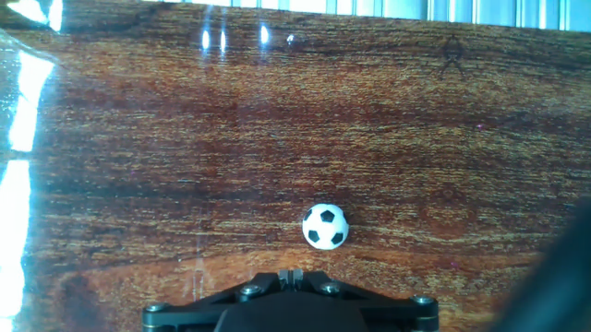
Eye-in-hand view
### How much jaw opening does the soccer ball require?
35 mm

